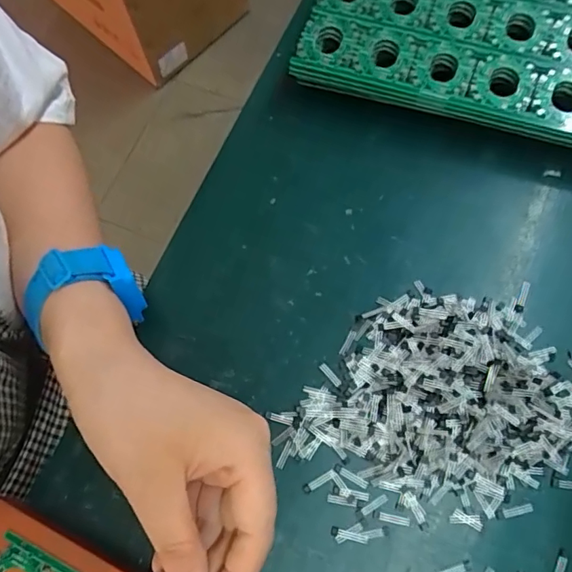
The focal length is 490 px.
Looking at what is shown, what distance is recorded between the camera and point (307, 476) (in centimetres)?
24.5

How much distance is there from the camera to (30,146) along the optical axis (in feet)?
0.93

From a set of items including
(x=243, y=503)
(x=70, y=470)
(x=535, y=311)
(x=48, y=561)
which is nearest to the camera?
(x=243, y=503)

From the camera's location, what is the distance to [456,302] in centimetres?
27.0

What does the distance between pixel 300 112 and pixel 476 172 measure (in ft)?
0.37

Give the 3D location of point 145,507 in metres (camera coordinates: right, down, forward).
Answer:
(-0.057, 0.090, 0.190)

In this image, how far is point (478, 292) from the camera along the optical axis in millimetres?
276

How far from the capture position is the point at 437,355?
0.25 m

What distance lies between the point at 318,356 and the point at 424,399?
5.9 centimetres

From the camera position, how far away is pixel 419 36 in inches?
12.12

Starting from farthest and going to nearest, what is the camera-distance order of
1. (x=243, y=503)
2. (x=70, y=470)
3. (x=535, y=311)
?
(x=535, y=311)
(x=70, y=470)
(x=243, y=503)

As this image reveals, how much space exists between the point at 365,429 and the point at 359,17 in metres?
0.24

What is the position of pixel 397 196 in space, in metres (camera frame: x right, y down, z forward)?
(0.065, -0.051, 0.301)

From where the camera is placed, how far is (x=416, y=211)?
0.30 m

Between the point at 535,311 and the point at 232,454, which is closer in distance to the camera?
the point at 232,454

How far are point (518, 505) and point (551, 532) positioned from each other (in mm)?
19

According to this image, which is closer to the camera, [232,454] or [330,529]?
[232,454]

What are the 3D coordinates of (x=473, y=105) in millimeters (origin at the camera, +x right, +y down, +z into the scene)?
(105, -100, 296)

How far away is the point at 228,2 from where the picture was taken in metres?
1.17

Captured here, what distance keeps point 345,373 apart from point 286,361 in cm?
3.2

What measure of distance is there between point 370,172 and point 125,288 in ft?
0.52

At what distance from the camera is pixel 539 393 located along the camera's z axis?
24.2 cm

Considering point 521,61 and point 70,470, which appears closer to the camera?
point 70,470
